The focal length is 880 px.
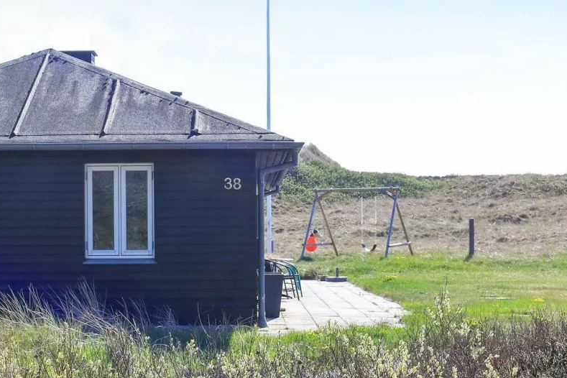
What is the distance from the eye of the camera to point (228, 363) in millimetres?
5669

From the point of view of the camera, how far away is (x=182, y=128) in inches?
469

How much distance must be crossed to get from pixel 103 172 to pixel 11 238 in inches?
61.3

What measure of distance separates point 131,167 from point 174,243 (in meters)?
1.20

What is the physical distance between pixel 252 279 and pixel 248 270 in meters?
0.14

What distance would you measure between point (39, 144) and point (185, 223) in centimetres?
221

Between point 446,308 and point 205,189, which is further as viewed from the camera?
point 205,189

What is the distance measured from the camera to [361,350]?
608 cm

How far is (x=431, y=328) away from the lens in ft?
23.6

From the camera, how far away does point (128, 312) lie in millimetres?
11735

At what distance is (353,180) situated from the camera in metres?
49.3

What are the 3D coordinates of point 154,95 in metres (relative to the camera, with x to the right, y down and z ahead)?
(-1.89, -1.37, 12.90)

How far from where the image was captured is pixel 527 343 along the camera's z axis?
688 centimetres

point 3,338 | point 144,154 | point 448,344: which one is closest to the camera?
point 448,344

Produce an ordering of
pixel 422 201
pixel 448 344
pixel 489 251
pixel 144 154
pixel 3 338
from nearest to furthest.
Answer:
1. pixel 448 344
2. pixel 3 338
3. pixel 144 154
4. pixel 489 251
5. pixel 422 201

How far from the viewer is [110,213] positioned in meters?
12.0

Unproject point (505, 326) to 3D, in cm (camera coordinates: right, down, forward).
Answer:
(204, 128, 833)

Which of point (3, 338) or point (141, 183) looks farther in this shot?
point (141, 183)

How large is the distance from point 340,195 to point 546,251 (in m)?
21.5

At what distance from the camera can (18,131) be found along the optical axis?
38.8 ft

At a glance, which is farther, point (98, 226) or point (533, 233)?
point (533, 233)

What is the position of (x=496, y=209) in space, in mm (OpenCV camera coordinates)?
(10150, 1001, 43344)

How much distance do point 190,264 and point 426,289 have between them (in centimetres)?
573
